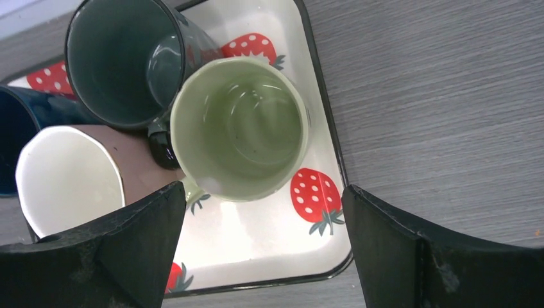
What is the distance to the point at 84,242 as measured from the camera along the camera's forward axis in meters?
0.072

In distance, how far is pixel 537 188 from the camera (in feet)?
0.711

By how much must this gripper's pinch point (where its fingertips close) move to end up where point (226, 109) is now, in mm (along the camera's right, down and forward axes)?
(-31, -56, 73)

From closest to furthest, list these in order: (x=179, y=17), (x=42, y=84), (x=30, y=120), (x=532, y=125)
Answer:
(x=179, y=17), (x=532, y=125), (x=30, y=120), (x=42, y=84)

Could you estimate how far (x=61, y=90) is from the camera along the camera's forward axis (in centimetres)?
28.3

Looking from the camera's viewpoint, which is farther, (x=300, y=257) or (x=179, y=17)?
(x=300, y=257)

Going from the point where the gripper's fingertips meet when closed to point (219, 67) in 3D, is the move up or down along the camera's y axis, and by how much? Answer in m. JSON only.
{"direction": "up", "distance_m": 0.074}

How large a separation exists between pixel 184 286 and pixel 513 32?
1.194ft

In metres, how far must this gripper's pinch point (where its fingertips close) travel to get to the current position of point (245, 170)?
0.066

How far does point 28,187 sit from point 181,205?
0.385ft

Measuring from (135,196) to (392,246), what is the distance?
147 mm

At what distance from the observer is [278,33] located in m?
0.238

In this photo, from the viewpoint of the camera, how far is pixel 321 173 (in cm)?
24.7

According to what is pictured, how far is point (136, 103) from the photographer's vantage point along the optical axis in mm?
229

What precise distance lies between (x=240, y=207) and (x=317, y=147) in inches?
3.70

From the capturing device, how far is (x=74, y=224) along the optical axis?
193 millimetres

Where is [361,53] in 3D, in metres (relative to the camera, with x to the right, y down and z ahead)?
(0.077, -0.087, 0.230)

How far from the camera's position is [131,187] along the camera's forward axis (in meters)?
0.169

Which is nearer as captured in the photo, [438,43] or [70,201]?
[70,201]

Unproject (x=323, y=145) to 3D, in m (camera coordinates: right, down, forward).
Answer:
(0.048, -0.010, 0.242)

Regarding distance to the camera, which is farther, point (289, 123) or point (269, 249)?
point (269, 249)

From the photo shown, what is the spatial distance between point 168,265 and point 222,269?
0.167 meters

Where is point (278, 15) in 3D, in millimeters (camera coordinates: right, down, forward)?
(8, -122, 236)

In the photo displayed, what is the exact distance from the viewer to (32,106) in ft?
0.668

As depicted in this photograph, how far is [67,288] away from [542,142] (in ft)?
0.985

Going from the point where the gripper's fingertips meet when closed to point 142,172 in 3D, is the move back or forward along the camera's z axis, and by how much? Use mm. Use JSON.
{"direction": "forward", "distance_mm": 30}

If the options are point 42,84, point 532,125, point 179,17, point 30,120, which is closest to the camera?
point 179,17
